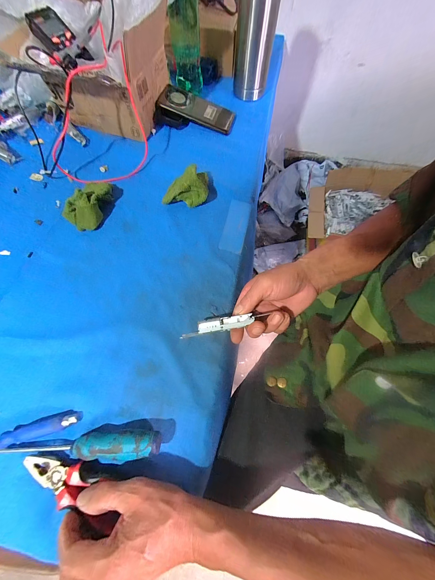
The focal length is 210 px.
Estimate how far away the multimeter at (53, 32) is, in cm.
40.8
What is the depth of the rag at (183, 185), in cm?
39.3
